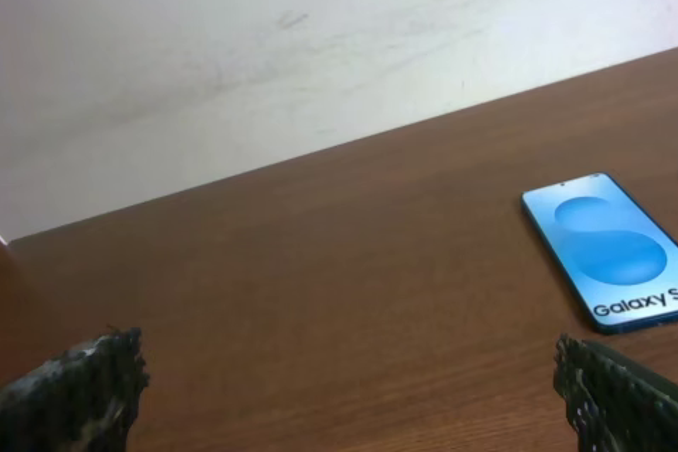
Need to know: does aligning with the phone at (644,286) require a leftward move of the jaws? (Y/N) N
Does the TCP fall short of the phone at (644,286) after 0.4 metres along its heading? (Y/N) N
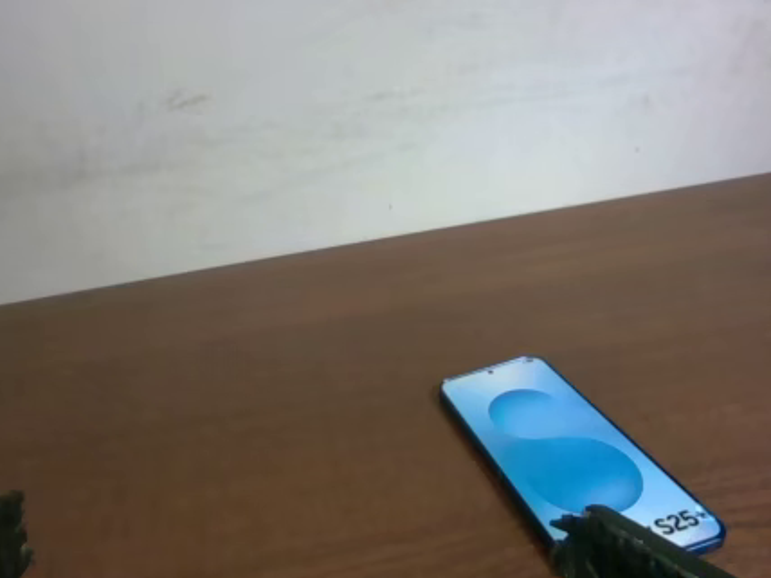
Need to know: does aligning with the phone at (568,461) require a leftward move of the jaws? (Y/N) N
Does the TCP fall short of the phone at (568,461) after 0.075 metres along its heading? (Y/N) Y
